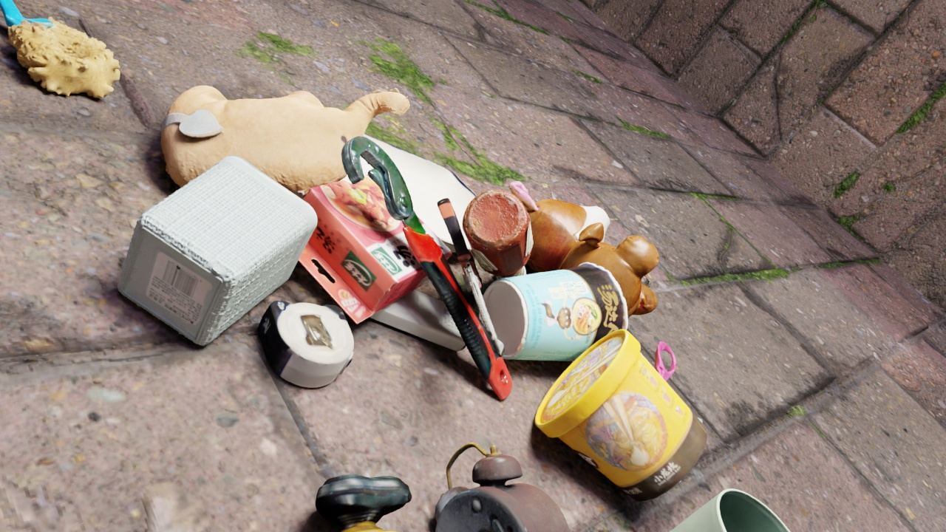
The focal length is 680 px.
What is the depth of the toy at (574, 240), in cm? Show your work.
Edge pixels: (509, 187), (659, 258)
Physical span ≈ 19.6 cm
Span in pixels = √((659 - 509)² + (258 - 187)²) = 166 px
Depth = focal length × physical span / span in pixels = 680 × 19.6 / 166 = 80.3 cm
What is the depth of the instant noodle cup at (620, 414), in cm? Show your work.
Edge pixels: (568, 365), (683, 478)
Physical span ≈ 14.5 cm
Span in pixels = √((683 - 568)² + (478 - 365)²) = 161 px
Depth = focal length × physical span / span in pixels = 680 × 14.5 / 161 = 61.2 cm
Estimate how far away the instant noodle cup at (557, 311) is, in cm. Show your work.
Edge pixels: (488, 311), (628, 311)
Physical span ≈ 14.2 cm
Span in pixels = 628 - 488 = 140 px
Depth = focal length × physical span / span in pixels = 680 × 14.2 / 140 = 69.0 cm
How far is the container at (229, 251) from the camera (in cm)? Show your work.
Edge pixels: (266, 175), (166, 325)
Physical span ≈ 13.5 cm
Span in pixels = √((266 - 166)² + (325 - 175)²) = 180 px
Depth = focal length × physical span / span in pixels = 680 × 13.5 / 180 = 51.0 cm
